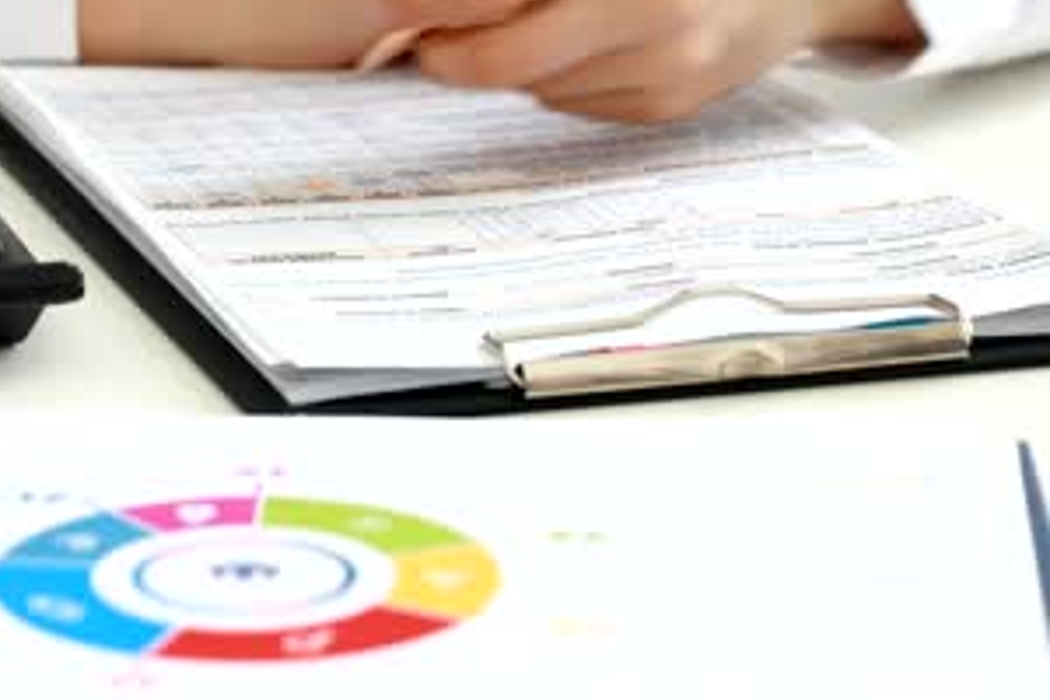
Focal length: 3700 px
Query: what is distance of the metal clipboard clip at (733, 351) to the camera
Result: Roughly 87.2 cm.
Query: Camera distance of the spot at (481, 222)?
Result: Roughly 99.2 cm.
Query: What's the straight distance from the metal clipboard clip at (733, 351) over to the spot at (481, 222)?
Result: Roughly 13.4 cm.
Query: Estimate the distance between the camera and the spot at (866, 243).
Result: Roughly 96.3 cm.
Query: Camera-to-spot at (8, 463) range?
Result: Roughly 77.3 cm.
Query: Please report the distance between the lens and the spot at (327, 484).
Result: Roughly 76.7 cm.
